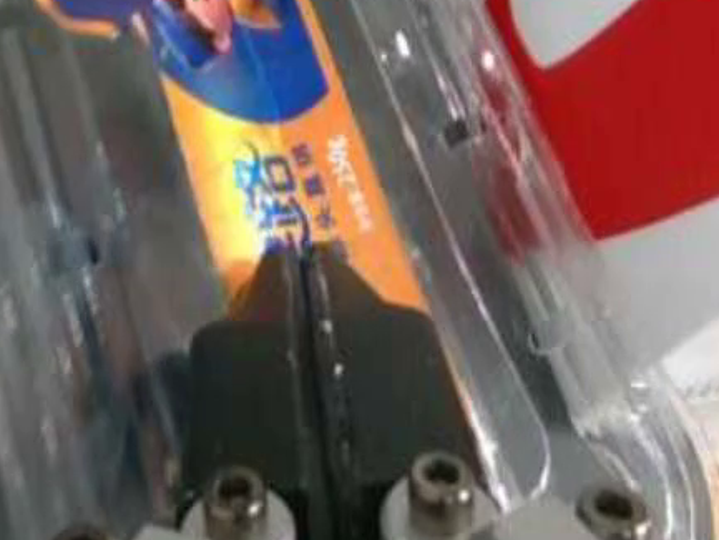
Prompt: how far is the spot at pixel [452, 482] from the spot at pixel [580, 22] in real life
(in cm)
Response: I'd say 18.9cm.

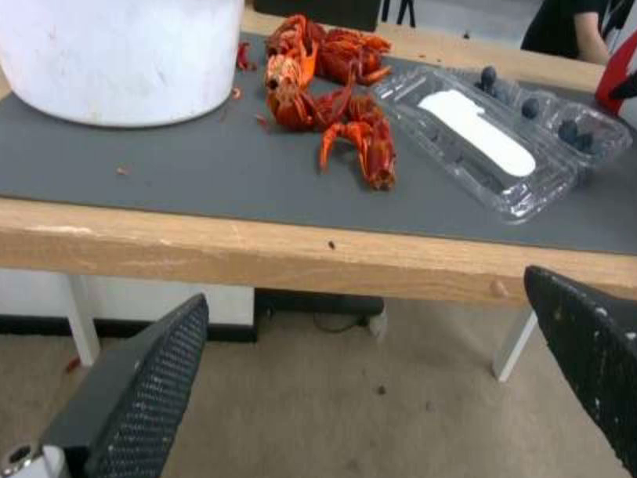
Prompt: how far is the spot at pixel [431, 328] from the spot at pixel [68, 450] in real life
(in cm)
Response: I'd say 135.7cm.

